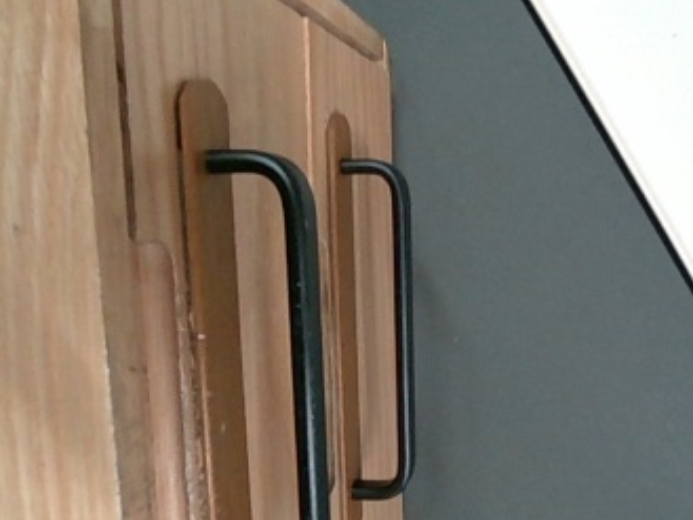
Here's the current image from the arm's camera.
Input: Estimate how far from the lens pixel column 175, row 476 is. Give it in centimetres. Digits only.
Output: 23.5
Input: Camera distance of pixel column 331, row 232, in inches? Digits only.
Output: 15.2
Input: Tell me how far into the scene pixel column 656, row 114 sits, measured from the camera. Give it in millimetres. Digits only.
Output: 473
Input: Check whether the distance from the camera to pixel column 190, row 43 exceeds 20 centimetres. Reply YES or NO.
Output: YES
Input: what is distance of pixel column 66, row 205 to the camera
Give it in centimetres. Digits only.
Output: 20.3
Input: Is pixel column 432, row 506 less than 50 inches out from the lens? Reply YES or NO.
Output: YES
